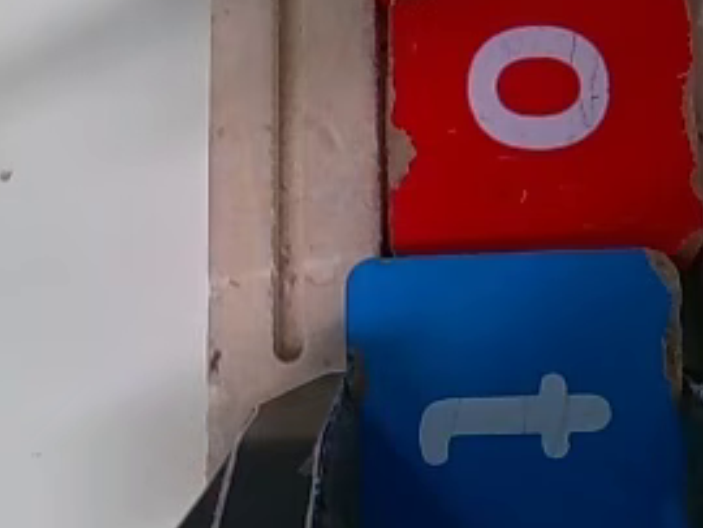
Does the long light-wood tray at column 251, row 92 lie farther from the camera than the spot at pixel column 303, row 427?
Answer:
Yes
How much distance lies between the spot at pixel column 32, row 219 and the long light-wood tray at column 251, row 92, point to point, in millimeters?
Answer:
41 mm
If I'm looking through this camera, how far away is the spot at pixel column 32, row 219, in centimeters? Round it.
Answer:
14 cm
